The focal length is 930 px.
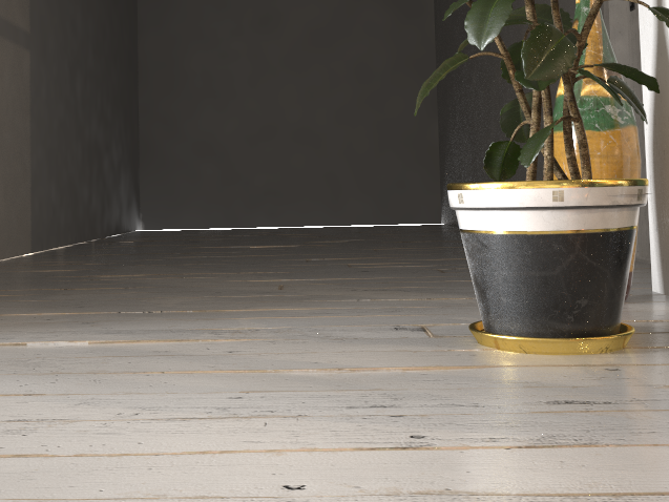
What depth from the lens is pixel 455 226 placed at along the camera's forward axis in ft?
24.4

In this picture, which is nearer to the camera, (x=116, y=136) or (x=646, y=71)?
(x=646, y=71)

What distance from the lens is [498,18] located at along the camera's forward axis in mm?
1595

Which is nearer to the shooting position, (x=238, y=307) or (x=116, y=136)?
(x=238, y=307)

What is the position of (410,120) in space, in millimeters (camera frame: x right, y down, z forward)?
(665, -1146, 8135)

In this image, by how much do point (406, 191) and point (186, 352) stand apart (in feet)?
21.5

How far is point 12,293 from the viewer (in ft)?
9.24

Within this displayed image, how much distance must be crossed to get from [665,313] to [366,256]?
2097 millimetres

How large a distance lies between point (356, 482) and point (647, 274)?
7.69 ft

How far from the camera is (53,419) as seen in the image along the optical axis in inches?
48.0

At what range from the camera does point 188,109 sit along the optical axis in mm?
8070

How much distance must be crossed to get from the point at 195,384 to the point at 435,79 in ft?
2.51

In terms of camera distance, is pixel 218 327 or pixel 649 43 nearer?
pixel 218 327

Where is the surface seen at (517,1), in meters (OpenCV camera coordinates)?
(0.99, -1.35, 4.98)

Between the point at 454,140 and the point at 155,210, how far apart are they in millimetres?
2687

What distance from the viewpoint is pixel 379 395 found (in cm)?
133

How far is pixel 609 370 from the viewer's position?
150 cm

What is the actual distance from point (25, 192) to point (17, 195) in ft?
0.47

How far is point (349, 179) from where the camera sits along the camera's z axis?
8.15 metres

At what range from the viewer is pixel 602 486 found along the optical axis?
0.93 metres

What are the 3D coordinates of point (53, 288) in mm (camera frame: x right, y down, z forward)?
(-897, 120, 2950)

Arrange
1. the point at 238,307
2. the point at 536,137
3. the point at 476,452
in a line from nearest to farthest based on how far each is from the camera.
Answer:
1. the point at 476,452
2. the point at 536,137
3. the point at 238,307

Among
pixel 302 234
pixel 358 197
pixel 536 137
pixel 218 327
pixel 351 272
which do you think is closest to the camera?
pixel 536 137
